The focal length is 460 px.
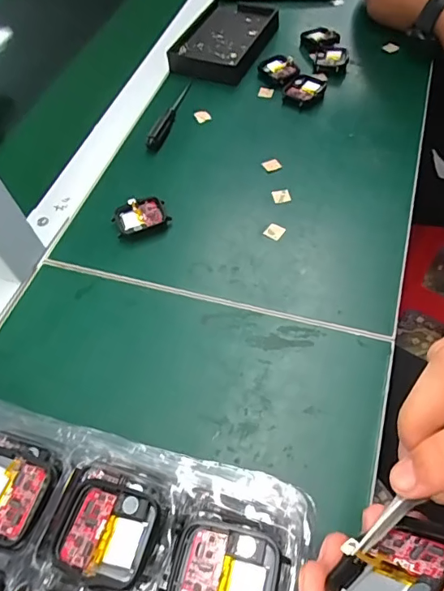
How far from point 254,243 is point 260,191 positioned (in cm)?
6.4

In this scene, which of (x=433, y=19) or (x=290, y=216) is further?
(x=433, y=19)

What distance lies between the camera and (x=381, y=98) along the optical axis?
1.623ft

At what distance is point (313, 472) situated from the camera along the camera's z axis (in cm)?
28.9

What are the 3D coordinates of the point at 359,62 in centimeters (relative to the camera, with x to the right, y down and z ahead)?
(16.2, -27.6, 53.6)

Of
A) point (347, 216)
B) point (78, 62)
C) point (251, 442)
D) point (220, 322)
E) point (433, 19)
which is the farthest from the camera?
point (78, 62)

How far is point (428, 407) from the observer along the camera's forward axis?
0.541 ft

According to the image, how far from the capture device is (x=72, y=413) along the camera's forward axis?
0.32m

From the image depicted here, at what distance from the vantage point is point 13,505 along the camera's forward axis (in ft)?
0.70

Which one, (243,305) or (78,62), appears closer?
(243,305)

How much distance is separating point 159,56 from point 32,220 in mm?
246

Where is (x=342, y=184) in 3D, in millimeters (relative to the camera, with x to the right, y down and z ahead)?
(115, -106, 431)

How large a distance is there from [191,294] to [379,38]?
16.66 inches

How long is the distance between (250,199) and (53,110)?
1.31m

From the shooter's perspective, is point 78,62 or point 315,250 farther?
point 78,62

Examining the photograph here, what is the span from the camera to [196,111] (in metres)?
0.50

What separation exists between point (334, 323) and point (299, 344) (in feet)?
0.11

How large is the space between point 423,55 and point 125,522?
1.836ft

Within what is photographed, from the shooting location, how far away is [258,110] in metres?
0.50

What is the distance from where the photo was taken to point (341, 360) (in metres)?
0.33

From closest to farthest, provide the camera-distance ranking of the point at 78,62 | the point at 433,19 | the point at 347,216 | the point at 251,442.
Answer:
1. the point at 251,442
2. the point at 347,216
3. the point at 433,19
4. the point at 78,62

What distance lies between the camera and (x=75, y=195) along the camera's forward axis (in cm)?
44.4

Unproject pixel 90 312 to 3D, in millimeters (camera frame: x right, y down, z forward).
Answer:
(-104, 14, 370)
